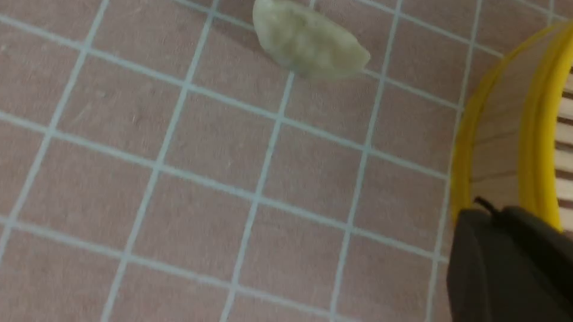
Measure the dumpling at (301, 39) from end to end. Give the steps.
Real size ~ 6.2 cm
Edge pixels: (253, 14), (358, 70)
Apparent size = sqrt((358 - 253)**2 + (70 - 14)**2) = 119 px
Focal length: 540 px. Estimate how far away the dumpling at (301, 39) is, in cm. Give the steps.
Depth = focal length * real size / apparent size = 540 * 6.2 / 119 = 28.1 cm
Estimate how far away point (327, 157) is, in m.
0.269
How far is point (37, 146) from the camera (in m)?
0.234
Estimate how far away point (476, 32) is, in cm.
31.3
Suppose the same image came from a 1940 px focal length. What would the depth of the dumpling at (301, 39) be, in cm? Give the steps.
Depth = focal length * real size / apparent size = 1940 * 6.2 / 119 = 101.1 cm
